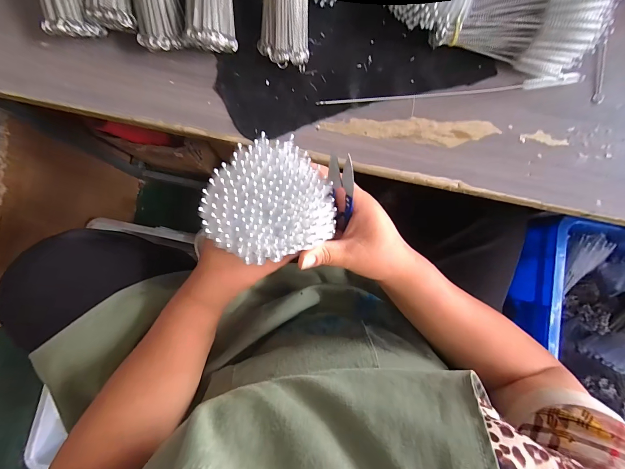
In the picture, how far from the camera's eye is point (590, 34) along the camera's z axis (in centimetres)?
26.3

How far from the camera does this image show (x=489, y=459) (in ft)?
0.470

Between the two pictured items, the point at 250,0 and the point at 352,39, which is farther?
the point at 352,39

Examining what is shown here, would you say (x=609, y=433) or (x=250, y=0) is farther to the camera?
(x=250, y=0)

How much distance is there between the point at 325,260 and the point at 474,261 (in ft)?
0.981

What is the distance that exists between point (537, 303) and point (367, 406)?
439mm

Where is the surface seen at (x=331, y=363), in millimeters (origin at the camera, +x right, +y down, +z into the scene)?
(19, 125, 279)

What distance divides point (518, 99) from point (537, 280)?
0.310m

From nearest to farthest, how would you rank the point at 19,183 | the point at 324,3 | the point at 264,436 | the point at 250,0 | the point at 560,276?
the point at 264,436
the point at 250,0
the point at 324,3
the point at 560,276
the point at 19,183

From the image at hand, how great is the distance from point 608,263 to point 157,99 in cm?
84.6

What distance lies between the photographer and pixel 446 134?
315 millimetres

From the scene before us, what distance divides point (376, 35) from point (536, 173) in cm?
22.9

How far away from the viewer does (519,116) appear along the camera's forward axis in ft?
1.045

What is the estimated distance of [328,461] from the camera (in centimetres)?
15.9

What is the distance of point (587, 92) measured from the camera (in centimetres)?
31.9

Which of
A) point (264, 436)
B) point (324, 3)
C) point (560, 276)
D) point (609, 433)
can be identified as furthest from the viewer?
point (560, 276)

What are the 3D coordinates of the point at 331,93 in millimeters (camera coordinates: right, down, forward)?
(21, -151, 307)

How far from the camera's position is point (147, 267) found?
1.132ft

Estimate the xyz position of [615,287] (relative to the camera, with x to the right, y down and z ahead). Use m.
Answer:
(0.611, 0.106, 0.586)

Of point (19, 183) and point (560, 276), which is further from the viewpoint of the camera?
point (19, 183)

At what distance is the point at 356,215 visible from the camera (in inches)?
10.28

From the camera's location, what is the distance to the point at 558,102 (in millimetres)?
319

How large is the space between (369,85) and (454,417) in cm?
30.4
